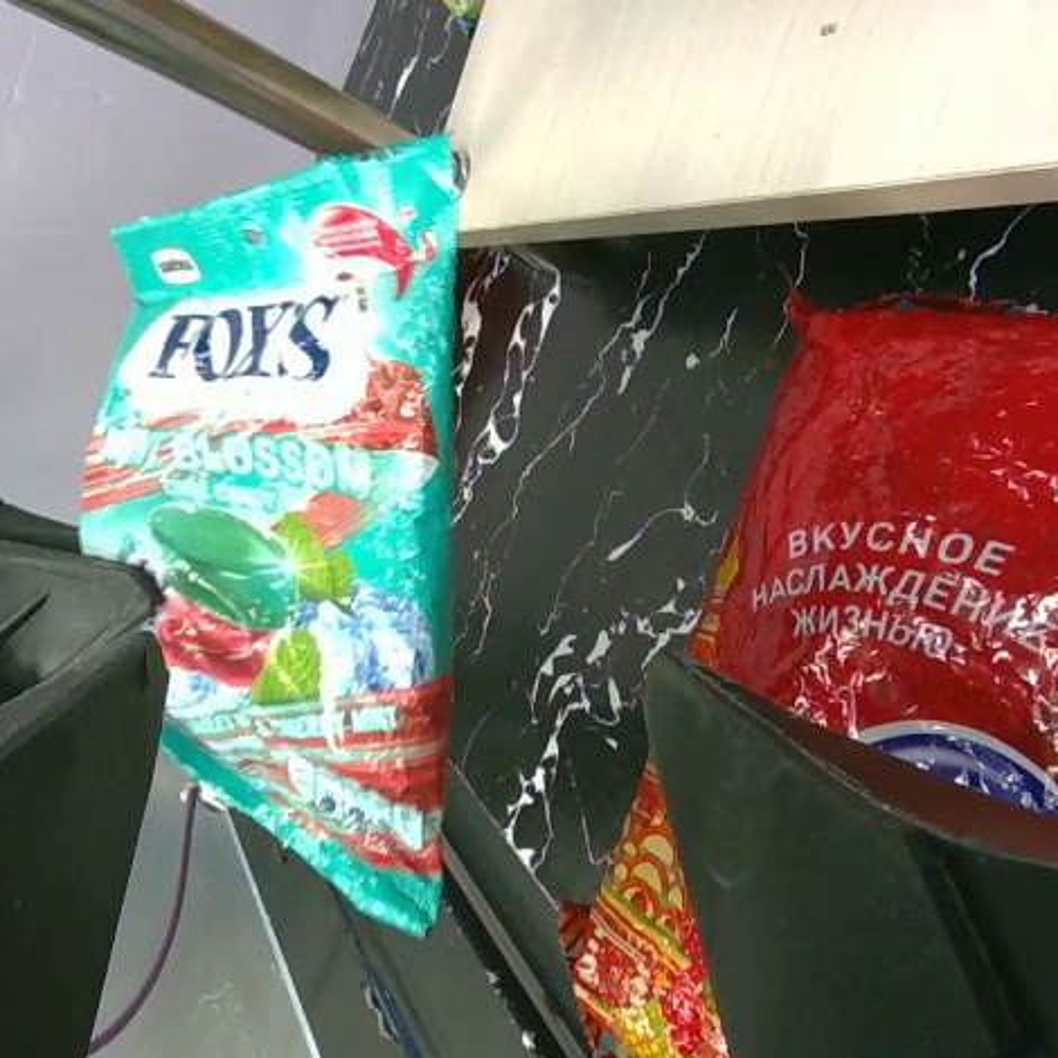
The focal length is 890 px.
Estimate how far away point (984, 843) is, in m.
0.066
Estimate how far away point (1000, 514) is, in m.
0.179
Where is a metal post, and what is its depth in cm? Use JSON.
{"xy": [163, 34], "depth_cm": 29.5}
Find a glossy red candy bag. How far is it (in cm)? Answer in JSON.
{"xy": [915, 590], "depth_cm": 18.8}
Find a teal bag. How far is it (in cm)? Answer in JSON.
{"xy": [269, 455], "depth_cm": 20.4}
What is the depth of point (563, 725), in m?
0.337
